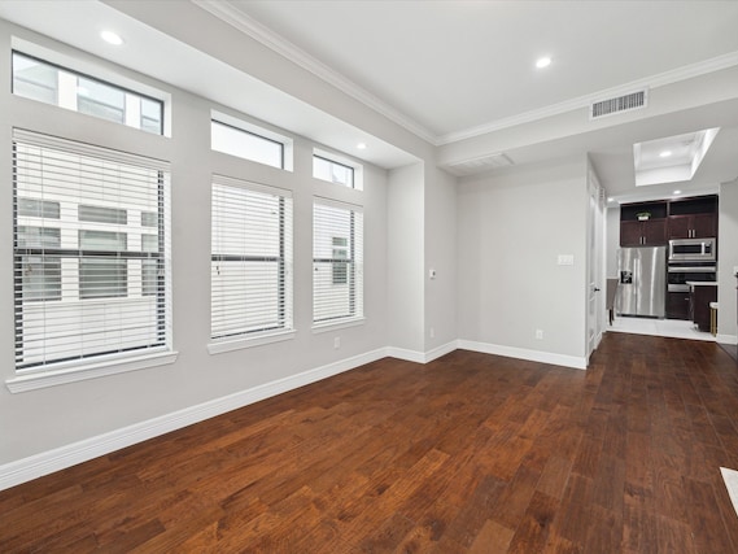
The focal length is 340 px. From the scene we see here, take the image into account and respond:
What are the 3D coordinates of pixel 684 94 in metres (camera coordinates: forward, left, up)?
(3.18, -2.76, 1.61)

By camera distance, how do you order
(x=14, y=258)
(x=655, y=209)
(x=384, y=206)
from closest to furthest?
(x=14, y=258) < (x=384, y=206) < (x=655, y=209)

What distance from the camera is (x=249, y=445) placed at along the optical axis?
7.97 ft

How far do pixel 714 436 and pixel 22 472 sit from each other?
466cm

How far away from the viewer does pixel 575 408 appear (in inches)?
126

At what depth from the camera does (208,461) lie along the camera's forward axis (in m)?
2.22

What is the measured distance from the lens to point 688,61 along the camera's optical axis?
3051mm

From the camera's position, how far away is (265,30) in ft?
8.26

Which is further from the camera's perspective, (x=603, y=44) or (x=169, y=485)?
(x=603, y=44)

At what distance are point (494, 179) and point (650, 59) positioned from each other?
7.18 ft

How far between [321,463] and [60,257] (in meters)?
2.13

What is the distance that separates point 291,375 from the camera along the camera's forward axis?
3557 millimetres

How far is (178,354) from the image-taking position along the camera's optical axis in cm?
265

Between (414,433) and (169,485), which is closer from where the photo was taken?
(169,485)

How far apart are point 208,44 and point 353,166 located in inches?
95.6

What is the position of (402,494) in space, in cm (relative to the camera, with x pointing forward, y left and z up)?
(194, -18, -122)

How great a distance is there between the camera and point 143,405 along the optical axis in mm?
2454

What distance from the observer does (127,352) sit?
2411 mm

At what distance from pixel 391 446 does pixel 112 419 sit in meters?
1.95

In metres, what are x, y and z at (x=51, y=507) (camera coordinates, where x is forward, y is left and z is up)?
(1.74, 1.69, -1.22)

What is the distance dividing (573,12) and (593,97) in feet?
4.58

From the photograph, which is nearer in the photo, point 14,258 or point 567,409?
point 14,258

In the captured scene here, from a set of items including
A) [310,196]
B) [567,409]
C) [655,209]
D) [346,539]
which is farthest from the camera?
[655,209]
